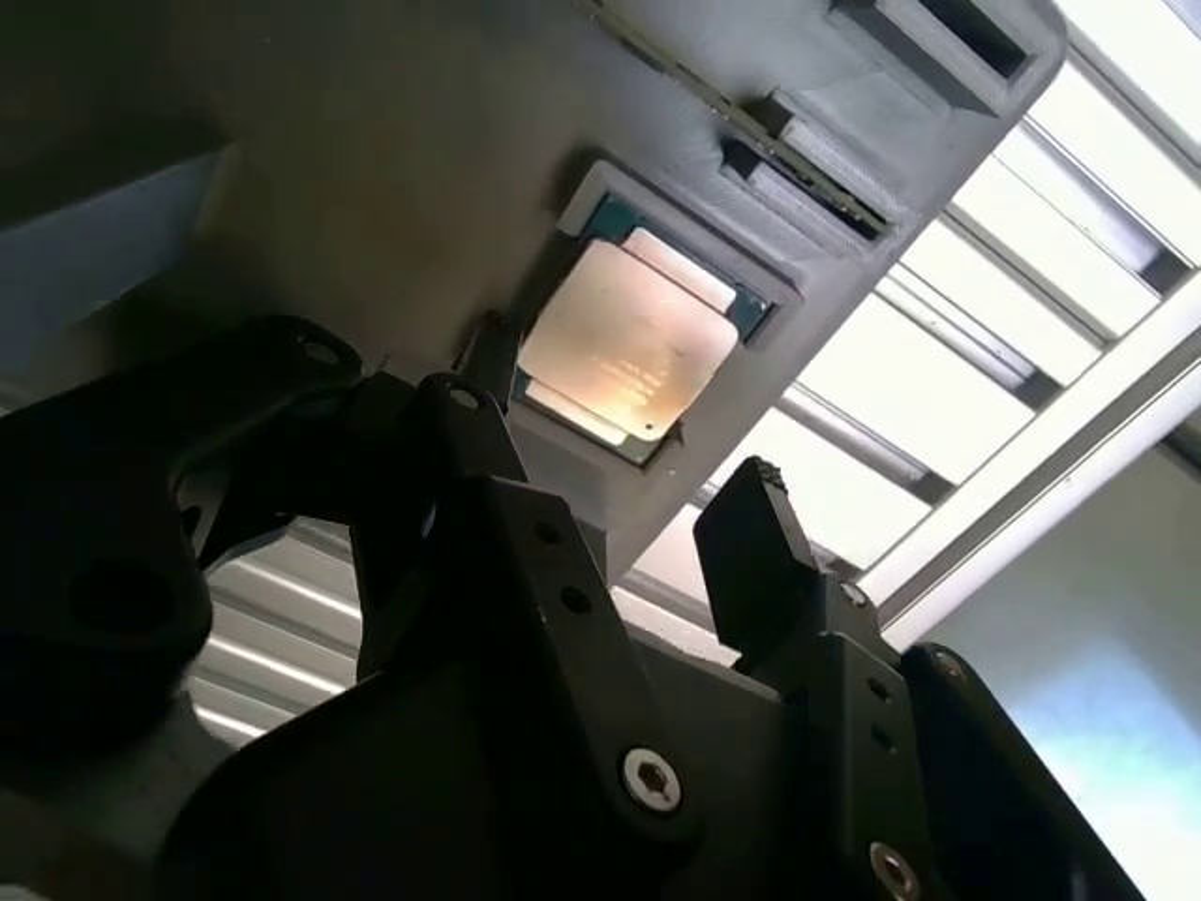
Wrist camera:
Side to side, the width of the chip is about 4.2 cm.
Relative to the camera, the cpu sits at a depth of 17.2 cm.
